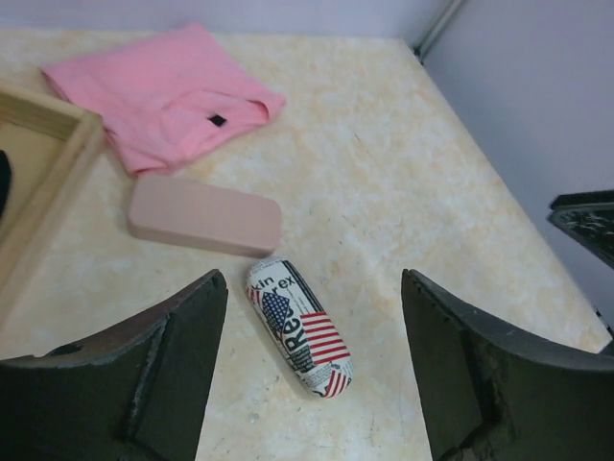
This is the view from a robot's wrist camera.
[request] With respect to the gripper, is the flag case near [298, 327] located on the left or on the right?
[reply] To bring the tool in line with the flag case near [298, 327], nudge it left.
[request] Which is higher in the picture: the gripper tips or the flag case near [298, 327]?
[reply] In the picture, the gripper tips appear higher than the flag case near [298, 327].
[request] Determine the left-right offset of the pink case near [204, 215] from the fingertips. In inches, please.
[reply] With respect to the gripper tips, the lateral displacement of the pink case near [204, 215] is 4.7 in to the left.
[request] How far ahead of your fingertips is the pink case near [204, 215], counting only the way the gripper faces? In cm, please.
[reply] Looking down the gripper's axis, the fingertips are behind the pink case near [204, 215] by 19.3 cm.
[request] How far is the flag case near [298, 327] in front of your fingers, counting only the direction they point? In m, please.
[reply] In the pointing direction, the distance still to close between the jaws and the flag case near [298, 327] is 0.089 m.
